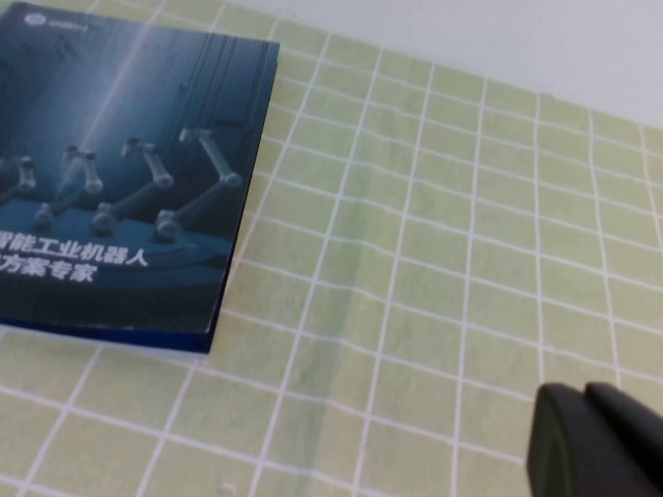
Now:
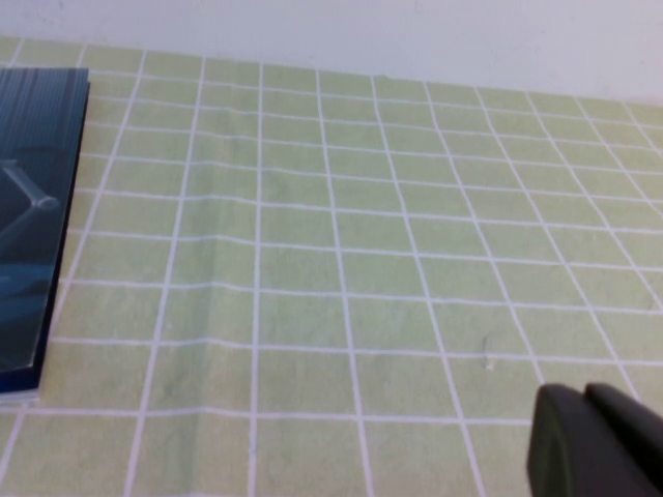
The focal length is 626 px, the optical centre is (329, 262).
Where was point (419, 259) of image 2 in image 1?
[541, 303]
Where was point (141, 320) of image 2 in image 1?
[291, 308]
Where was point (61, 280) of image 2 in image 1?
[234, 257]
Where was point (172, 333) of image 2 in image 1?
[313, 327]
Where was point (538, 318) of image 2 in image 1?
[640, 388]
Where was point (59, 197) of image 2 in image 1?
[242, 175]
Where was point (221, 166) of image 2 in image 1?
[378, 169]
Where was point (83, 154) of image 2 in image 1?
[263, 136]
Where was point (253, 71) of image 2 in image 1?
[424, 71]
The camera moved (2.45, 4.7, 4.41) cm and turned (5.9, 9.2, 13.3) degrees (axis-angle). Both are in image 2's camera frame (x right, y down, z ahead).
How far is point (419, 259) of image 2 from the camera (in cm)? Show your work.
Same point in image 1: (541, 303)
Lens distortion: small
With the camera's turn undone = (541, 303) rotated by (-5.9, -9.2, -13.3) degrees = (447, 328)
Shift in y = 328 - 259 = 69 px
Pixels from centre = 328 - 262 = 66 px
Depth = (focal length * move down - pixels from centre * move ahead) / shift = (626 * 4.7 - 66 * 4.41) / 69 = (2942.2 - 291.06) / 69 = 2651.14 / 69 = 38.4 cm
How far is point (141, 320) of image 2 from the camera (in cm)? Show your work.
Same point in image 1: (291, 308)
Lens distortion: small
With the camera's turn undone = (291, 308) rotated by (-5.9, -9.2, -13.3) degrees = (208, 395)
Shift in y = 395 - 320 = 75 px
Pixels from centre = 395 - 262 = 133 px
Depth = (focal length * move down - pixels from centre * move ahead) / shift = (626 * 4.7 - 133 * 4.41) / 75 = (2942.2 - 586.53) / 75 = 2355.67 / 75 = 31.4 cm
